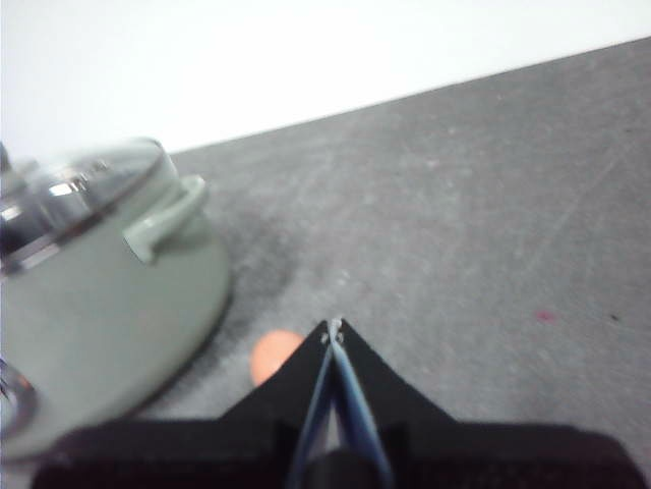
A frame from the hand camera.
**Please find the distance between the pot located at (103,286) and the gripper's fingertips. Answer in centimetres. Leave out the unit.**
20.5

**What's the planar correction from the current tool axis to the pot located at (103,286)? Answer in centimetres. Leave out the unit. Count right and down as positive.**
(-14.1, 5.5)

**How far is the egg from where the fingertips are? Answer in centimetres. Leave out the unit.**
15.9

